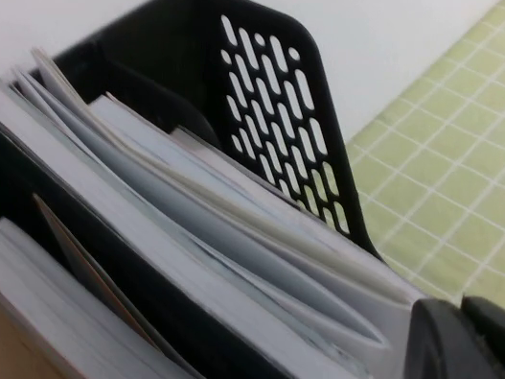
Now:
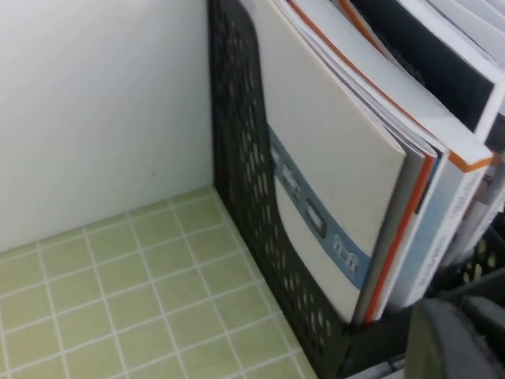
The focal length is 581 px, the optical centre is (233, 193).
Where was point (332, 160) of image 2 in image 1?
out of view
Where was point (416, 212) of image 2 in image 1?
out of view
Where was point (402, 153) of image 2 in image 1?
out of view
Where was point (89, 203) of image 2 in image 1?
out of view
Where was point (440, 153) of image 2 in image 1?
out of view
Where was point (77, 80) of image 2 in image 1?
out of view
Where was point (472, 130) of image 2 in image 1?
out of view
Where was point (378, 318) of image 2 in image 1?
out of view
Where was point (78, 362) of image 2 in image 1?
out of view
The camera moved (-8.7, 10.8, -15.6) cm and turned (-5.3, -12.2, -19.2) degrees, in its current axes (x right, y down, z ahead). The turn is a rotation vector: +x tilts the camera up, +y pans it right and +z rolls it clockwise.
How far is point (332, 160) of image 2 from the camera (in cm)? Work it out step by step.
Same point in image 1: out of view, so can't triangulate
Depth: about 36.4 cm
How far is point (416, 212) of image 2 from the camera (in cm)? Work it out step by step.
Same point in image 1: out of view, so can't triangulate
Depth: about 33.2 cm
